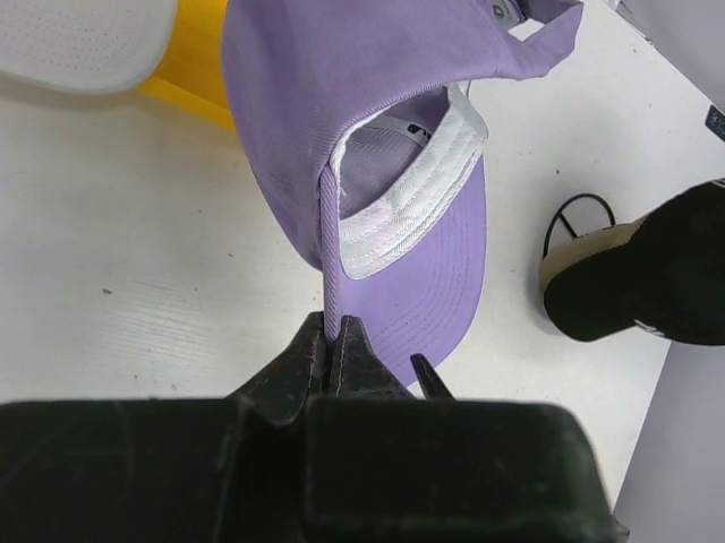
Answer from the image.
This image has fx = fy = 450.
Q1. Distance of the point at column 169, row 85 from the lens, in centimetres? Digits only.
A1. 30.6

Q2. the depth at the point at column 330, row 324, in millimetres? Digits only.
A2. 125

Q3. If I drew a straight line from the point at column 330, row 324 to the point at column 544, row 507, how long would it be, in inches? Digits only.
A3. 3.8

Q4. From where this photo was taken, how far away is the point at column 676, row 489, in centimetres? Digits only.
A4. 74.8

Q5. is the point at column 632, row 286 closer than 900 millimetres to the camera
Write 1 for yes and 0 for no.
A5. 1

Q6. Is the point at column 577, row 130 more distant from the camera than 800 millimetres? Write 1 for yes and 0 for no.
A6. 0

